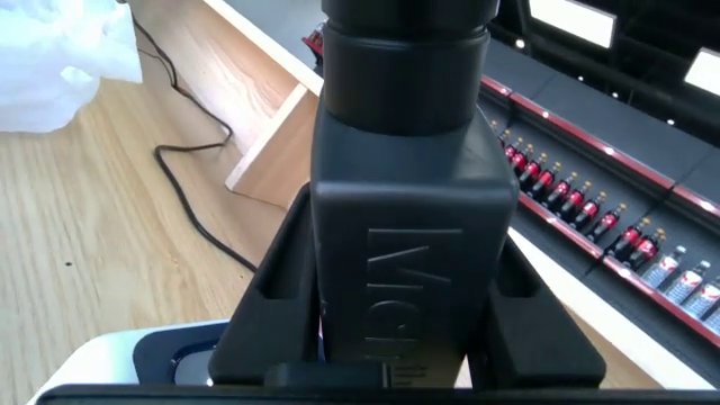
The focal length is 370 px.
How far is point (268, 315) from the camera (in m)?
0.077
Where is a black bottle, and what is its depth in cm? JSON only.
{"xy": [560, 190], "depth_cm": 173.0}
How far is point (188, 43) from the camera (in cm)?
77.3
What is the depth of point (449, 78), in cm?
6.4
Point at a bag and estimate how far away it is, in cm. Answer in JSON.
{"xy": [69, 46], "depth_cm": 24.7}
